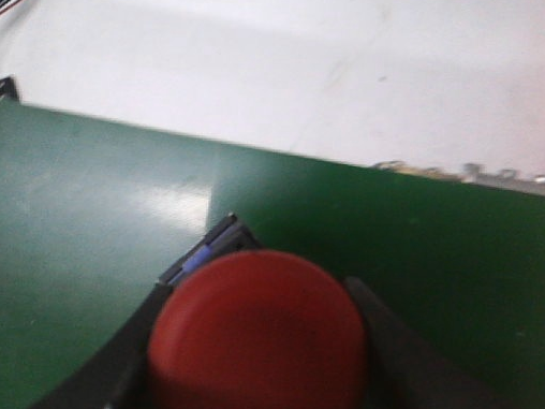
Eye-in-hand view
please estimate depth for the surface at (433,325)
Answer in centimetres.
20.6 centimetres
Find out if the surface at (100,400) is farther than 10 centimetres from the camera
no
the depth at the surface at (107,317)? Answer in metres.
0.202 metres
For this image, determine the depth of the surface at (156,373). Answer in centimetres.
8.6 centimetres
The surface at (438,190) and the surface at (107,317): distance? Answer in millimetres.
136 millimetres
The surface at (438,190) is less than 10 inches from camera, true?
yes
